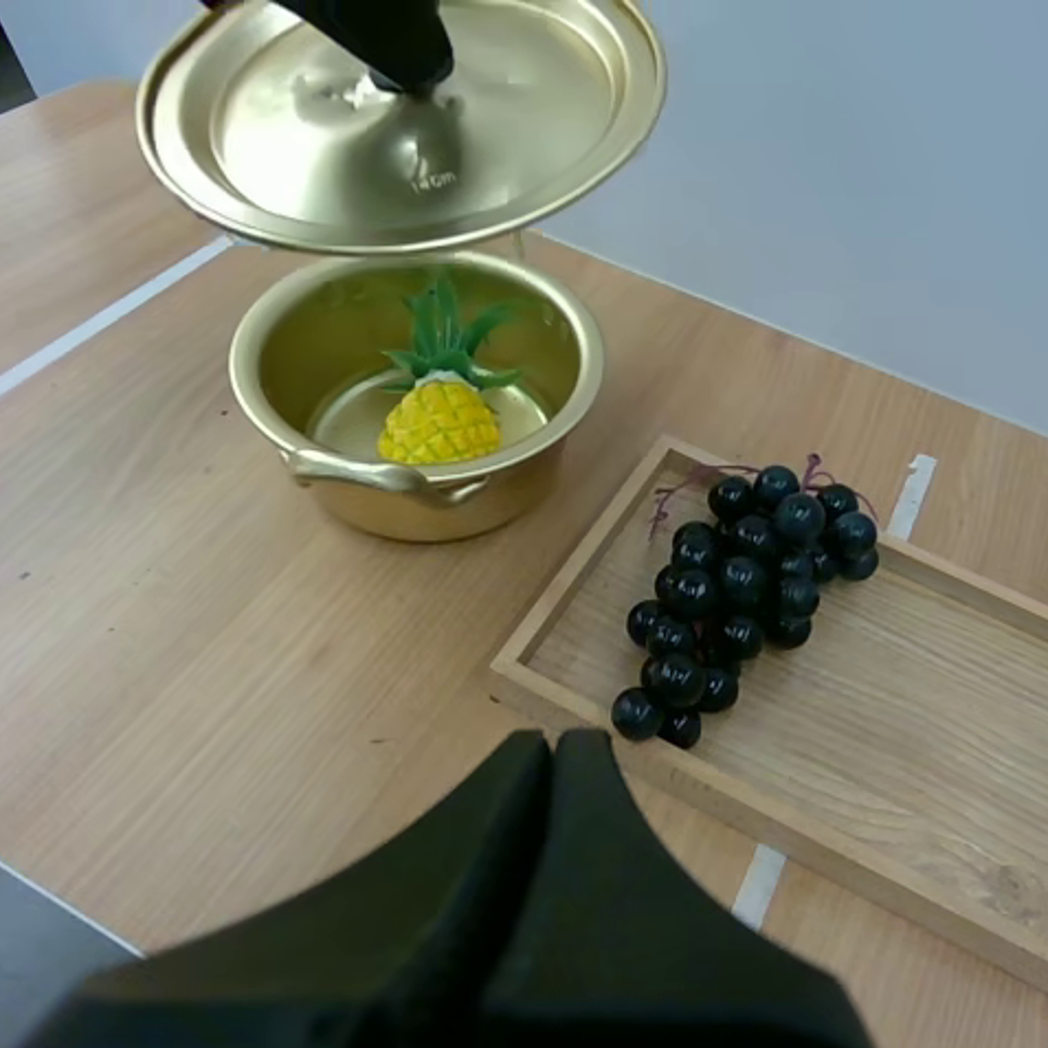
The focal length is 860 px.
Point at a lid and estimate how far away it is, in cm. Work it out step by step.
Pixel: (269, 126)
Opposite edges: (139, 127), (651, 127)
Size in the image = 651 − 139 = 512 px
True size ≈ 15.9 cm
Depth = focal length × true size / size in the image = 860 × 15.9 / 512 = 26.7 cm
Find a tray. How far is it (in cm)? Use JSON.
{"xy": [948, 756], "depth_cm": 36.0}
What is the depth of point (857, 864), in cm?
31.3
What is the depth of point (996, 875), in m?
0.329
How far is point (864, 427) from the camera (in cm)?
49.5
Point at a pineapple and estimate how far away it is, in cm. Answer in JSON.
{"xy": [440, 422], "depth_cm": 38.9}
